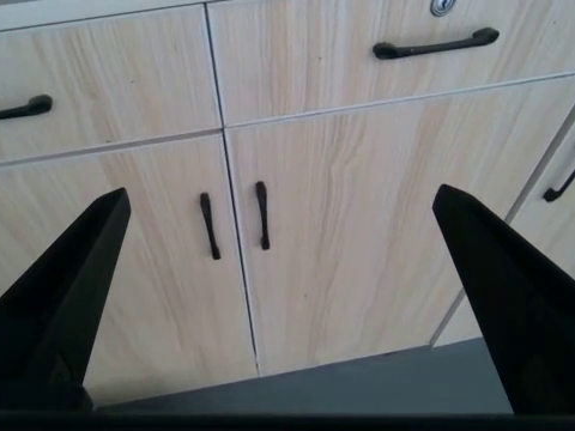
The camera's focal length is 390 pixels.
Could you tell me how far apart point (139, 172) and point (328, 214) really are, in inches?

approx 11.1 in

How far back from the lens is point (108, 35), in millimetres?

It's roughly 303 mm from the lens.

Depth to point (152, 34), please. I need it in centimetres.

It's roughly 31.3 cm from the lens.

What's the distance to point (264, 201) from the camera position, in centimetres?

Looks like 50.0 cm.

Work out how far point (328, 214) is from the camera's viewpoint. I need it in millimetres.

Somewhere near 589 mm.

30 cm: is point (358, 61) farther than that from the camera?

yes

